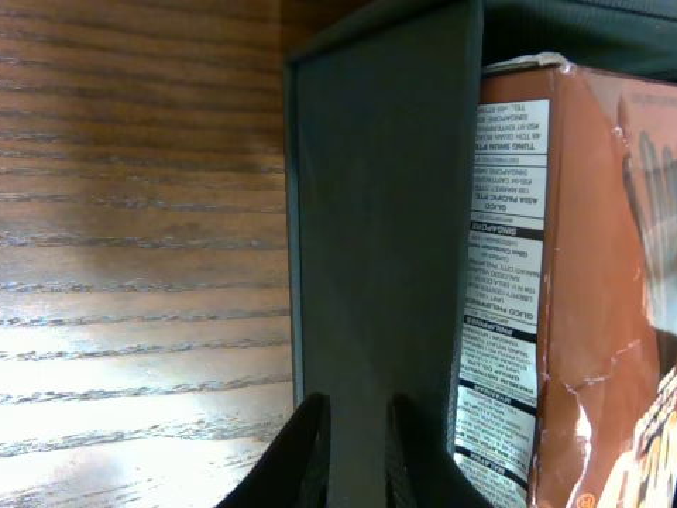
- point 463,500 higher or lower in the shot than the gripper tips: lower
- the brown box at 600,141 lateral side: right
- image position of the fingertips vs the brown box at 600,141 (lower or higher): lower
